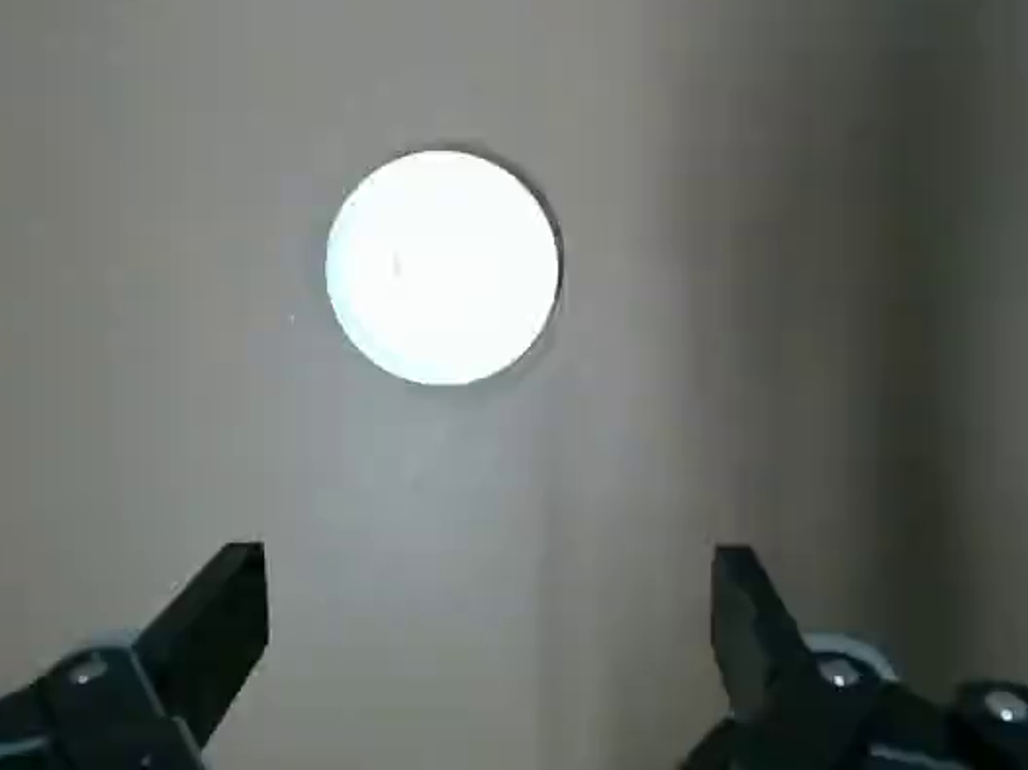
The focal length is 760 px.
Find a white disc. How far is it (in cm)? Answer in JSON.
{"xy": [441, 245], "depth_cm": 61.6}
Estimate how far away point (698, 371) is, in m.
0.62
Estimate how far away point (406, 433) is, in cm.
63.5
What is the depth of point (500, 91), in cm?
60.5
